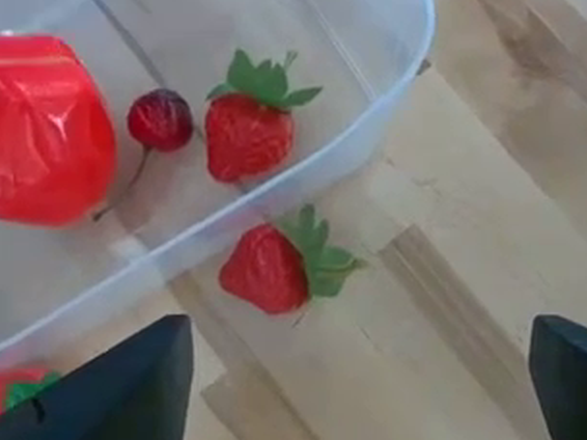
Q1. Please tell me the depth of point [51, 20] as seen from the camera. (in centimeters) Round it. Return JSON.
A1. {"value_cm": 26}

Q2. Estimate the camera's range to the strawberry at [251, 116]. (in centimeters) Round it. Return JSON.
A2. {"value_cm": 22}

Q3. In terms of distance to the camera, which is greater: point [582, 410] or the cherry at [161, 118]? Return JSON.
A3. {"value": "cherry at [161, 118]"}

Q4. Can you measure the strawberry at [251, 116] to the cherry at [161, 118], in centimeters? Round it. Return JSON.
A4. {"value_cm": 4}

Q5. Please determine whether point [180, 124] is closer to the camera than the big red fruit at [24, 126]. Return JSON.
A5. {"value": false}

Q6. depth of point [363, 222]
(in centimeters) Round it. Return JSON.
A6. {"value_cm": 23}

Q7. need distance the big red fruit at [24, 126] to point [280, 244]
(in centimeters) Round it. Return JSON.
A7. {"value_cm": 9}

